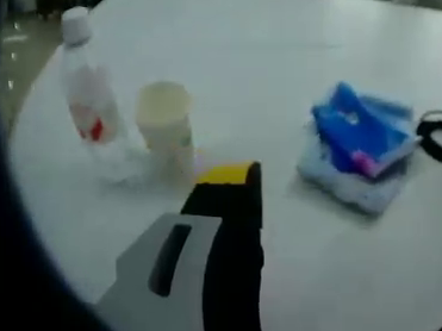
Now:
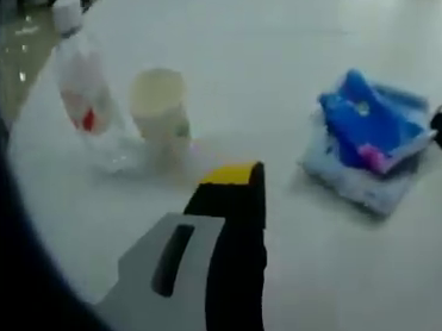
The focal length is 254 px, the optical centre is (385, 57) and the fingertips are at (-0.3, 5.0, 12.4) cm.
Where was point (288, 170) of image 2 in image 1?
[287, 175]
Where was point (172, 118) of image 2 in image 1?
[178, 129]
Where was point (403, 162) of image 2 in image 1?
[391, 166]
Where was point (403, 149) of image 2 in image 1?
[391, 154]
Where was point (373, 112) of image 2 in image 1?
[362, 121]
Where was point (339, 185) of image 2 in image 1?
[335, 188]
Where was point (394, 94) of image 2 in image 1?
[381, 104]
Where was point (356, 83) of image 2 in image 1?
[347, 95]
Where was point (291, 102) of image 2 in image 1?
[283, 114]
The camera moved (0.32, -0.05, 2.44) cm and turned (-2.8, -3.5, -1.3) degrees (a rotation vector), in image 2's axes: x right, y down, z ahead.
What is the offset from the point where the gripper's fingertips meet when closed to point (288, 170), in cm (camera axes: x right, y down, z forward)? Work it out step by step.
Match in image 1: (287, 175)
Lens distortion: too large to triangulate
Estimated depth ≈ 23.4 cm
Right of the camera ≈ -10.1 cm
Down from the camera ≈ 11.9 cm
From the fingertips = (right, down, depth) − fingertips = (-10.1, 11.9, 23.4) − (-0.3, 5.0, 12.4) = (-9.8, 6.9, 11.0) cm
Would the fingertips close on that exact spot? no
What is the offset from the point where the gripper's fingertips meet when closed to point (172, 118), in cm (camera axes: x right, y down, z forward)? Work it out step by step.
Match in image 1: (178, 129)
Lens distortion: too large to triangulate
Estimated depth ≈ 15.4 cm
Right of the camera ≈ -18.2 cm
Down from the camera ≈ 5.2 cm
From the fingertips = (right, down, depth) − fingertips = (-18.2, 5.2, 15.4) − (-0.3, 5.0, 12.4) = (-17.9, 0.2, 3.0) cm
Would the fingertips close on that exact spot? no
